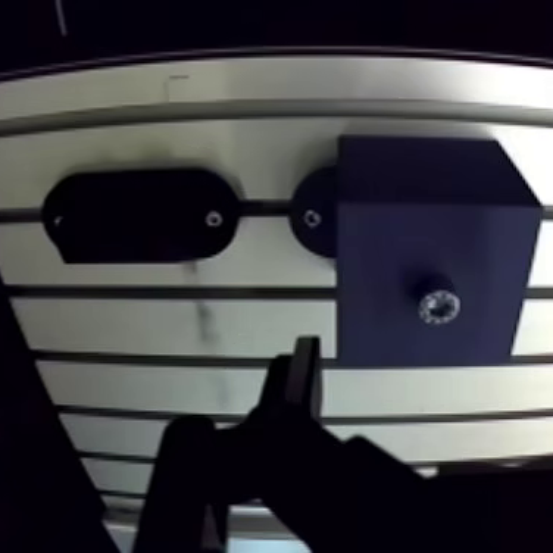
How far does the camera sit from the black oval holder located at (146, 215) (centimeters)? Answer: That's 25 cm.
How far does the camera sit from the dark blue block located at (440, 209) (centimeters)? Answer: That's 19 cm.
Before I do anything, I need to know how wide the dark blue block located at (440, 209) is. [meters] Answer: That'd be about 0.07 m.
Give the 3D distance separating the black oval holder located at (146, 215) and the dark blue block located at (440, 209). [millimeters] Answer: Around 143 mm.
